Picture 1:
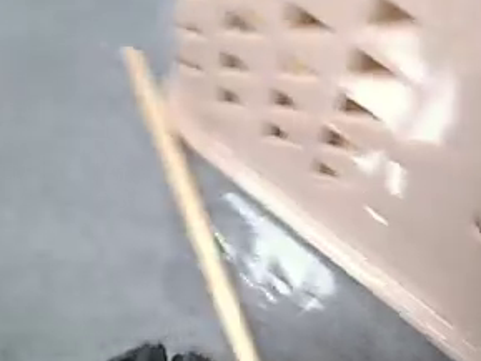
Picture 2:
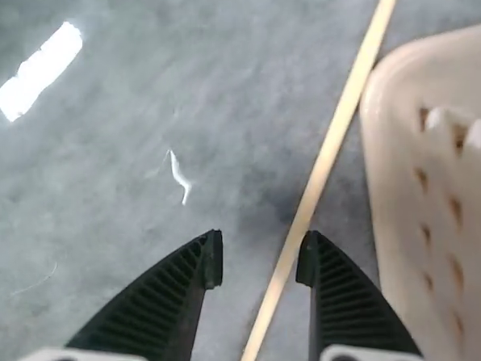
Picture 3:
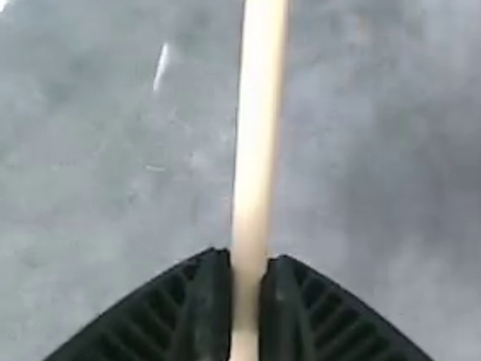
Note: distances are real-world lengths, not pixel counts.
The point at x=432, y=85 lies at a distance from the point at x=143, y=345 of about 7 centimetres.
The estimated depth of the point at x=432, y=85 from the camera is 14 centimetres.
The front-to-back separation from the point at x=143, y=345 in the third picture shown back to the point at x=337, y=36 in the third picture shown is 3 centimetres.
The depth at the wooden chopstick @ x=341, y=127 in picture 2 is 12 centimetres.
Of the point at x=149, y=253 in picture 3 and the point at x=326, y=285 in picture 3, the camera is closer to the point at x=326, y=285 in picture 3.
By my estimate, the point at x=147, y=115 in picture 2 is 12 centimetres from the camera.
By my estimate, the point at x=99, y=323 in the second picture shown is 9 centimetres from the camera.
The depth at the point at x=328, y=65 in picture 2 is 12 centimetres.
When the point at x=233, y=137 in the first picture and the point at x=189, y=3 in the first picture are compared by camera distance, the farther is the point at x=233, y=137 in the first picture.
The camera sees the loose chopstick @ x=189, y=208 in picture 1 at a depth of 22 centimetres.
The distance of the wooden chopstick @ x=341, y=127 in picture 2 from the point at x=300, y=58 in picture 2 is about 3 centimetres.
